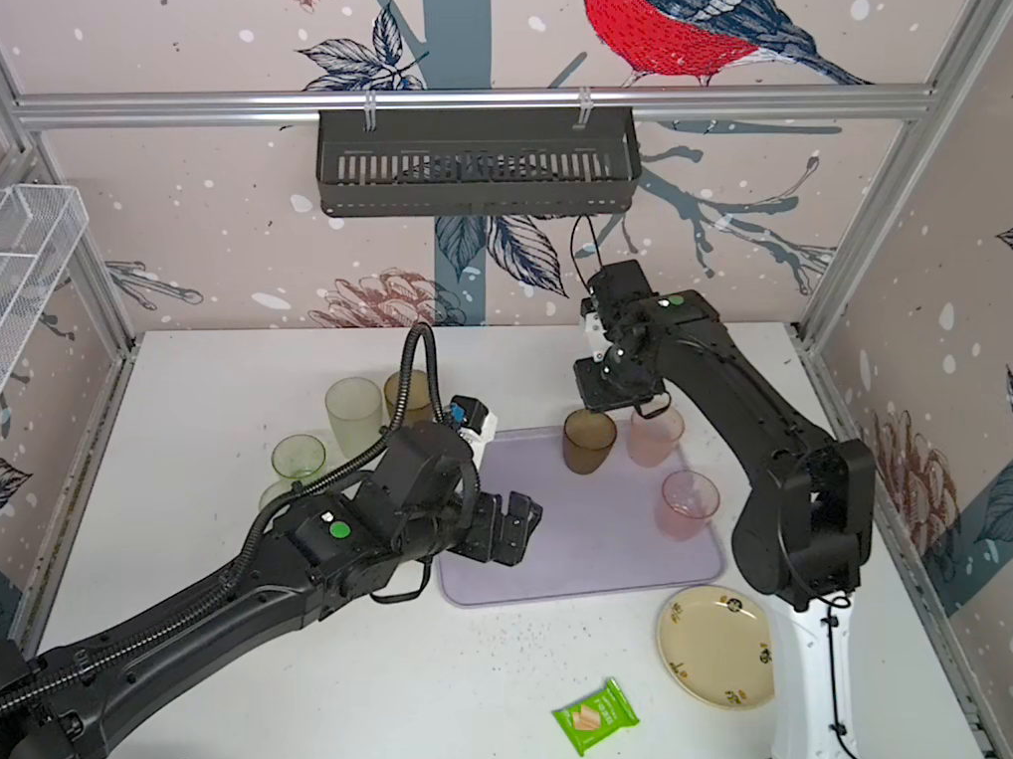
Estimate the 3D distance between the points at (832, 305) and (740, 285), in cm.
15.3
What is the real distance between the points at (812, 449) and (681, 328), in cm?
17.0
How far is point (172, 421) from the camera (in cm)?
111.2
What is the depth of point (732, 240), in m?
1.139
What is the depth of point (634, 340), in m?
0.729
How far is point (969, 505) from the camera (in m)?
0.903
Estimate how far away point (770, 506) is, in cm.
57.1
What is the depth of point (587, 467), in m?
1.053
